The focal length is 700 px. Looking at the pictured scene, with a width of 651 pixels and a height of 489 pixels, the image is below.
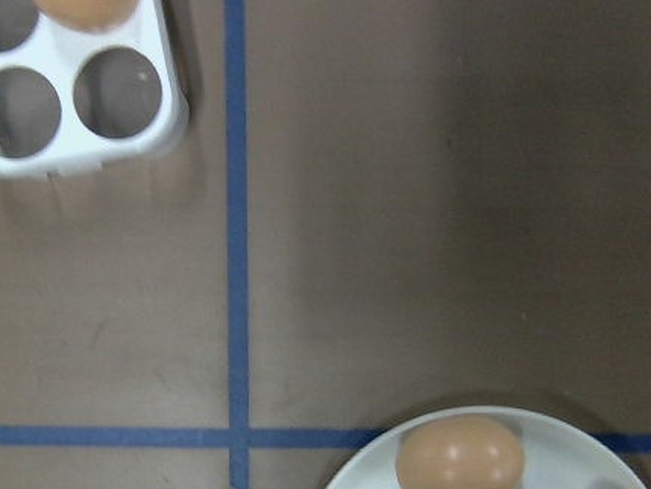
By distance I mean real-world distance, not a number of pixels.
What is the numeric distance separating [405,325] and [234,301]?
0.085 meters

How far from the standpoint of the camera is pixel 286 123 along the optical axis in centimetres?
34.2

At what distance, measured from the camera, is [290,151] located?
0.342 metres

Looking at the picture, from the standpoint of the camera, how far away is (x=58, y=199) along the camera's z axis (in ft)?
1.129

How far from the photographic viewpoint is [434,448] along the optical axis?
30.7cm

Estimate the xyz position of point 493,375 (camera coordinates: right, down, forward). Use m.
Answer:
(0.082, 0.064, 0.341)

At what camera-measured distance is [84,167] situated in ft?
1.128

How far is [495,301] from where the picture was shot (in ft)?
1.118

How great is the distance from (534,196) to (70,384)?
9.66 inches

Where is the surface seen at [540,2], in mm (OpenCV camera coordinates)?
(102, -114, 339)

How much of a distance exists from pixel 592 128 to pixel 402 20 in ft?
0.341

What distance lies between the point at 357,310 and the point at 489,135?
0.345 ft

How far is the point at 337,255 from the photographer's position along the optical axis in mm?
342

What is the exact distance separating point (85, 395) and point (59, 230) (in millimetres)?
83

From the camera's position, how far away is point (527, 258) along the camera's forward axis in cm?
34.0

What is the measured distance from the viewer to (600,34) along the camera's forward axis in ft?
1.112

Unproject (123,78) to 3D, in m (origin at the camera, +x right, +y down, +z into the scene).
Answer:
(-0.094, -0.077, 0.332)

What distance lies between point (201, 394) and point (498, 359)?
147mm
